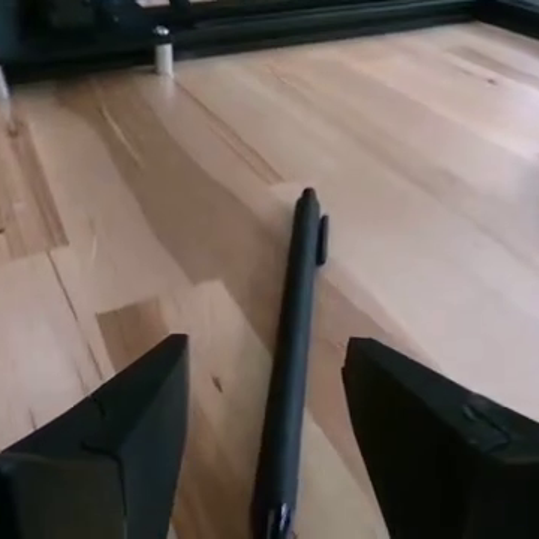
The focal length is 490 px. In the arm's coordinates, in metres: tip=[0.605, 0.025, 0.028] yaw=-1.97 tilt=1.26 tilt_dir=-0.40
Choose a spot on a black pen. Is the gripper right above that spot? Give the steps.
Black pen: pixel (279, 463)
Going straight down, the gripper lands at: (269, 422)
Offset right in the image ≈ 0.002 m
Offset up in the image ≈ -0.012 m
Image right, in the arm's axes = (cos(yaw), sin(yaw)) = (cos(-1.97), sin(-1.97)) = (-0.389, -0.921)
Image up, in the arm's axes = (-sin(yaw), cos(yaw)) = (0.921, -0.389)
Move = offset right * image right + offset up * image up = 0.002 * (-0.389, -0.921) + (-0.012) * (0.921, -0.389) = (-0.012, 0.003) m
New position = tip + move = (0.605, 0.025) + (-0.012, 0.003) = (0.593, 0.028) m
Length of the move = sqrt((-0.012)^2 + 0.003^2) = 0.012 m
Lined up (within 0.02 m)? 0.012 < 0.02, so yes
